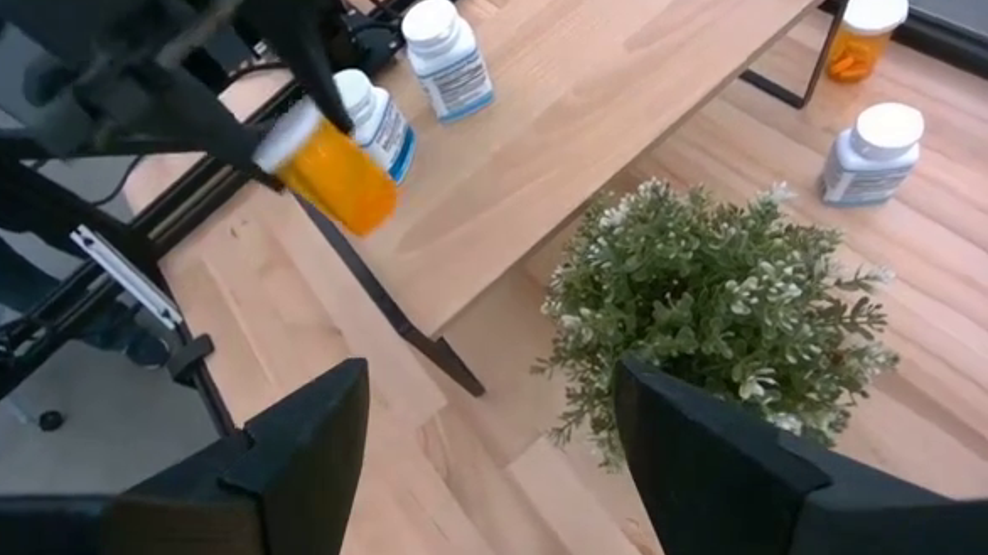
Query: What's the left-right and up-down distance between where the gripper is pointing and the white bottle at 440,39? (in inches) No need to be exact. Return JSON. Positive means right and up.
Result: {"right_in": -1, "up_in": 3}
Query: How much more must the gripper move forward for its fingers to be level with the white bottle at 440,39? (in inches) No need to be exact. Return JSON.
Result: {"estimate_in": 13}
